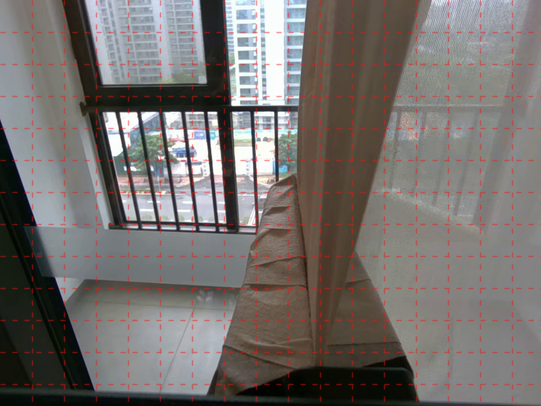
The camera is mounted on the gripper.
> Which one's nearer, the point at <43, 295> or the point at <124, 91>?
the point at <43, 295>
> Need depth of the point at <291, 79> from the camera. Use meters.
1.69 metres
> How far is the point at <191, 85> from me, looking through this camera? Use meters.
1.78 metres
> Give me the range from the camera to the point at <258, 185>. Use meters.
1.94 metres
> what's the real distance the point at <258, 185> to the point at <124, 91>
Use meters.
0.84 metres
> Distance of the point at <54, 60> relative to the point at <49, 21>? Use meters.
0.17 metres
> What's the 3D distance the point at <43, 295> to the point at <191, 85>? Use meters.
1.52 metres
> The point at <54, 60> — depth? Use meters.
1.70 metres
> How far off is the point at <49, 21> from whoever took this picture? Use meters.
1.63 metres
